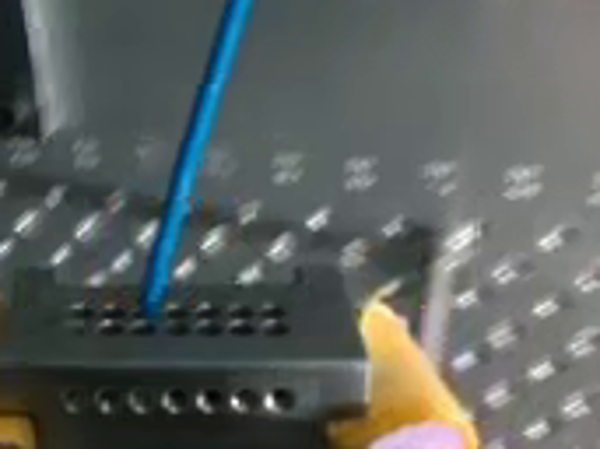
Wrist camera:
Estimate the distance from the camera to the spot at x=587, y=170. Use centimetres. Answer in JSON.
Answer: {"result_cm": 27.4}
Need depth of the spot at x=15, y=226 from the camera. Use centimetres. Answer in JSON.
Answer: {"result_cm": 31.7}
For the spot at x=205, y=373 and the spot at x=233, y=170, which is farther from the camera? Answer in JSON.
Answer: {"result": "spot at x=233, y=170"}
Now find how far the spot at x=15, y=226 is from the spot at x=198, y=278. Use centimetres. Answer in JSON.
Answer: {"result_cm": 5.9}
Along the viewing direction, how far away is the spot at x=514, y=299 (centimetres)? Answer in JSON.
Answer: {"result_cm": 29.4}
